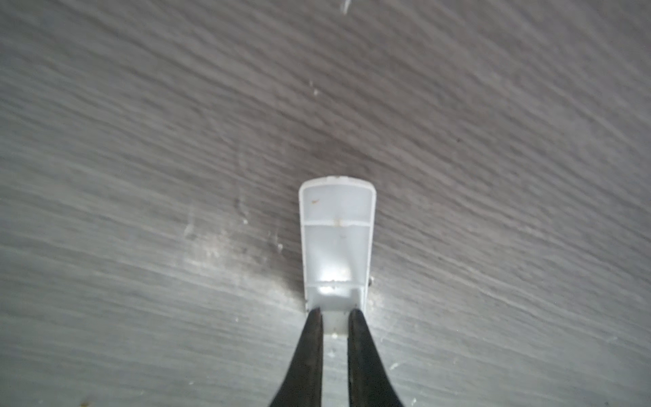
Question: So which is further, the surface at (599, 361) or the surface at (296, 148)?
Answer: The surface at (599, 361), I'd say.

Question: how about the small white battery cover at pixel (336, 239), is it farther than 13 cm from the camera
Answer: no

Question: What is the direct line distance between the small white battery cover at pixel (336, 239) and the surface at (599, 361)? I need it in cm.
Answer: I get 18.1 cm.

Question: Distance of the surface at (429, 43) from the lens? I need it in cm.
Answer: Roughly 6.6 cm.

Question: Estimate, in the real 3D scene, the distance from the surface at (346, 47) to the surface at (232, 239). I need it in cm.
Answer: About 6.9 cm apart.

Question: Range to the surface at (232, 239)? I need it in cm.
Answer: 8.2 cm.

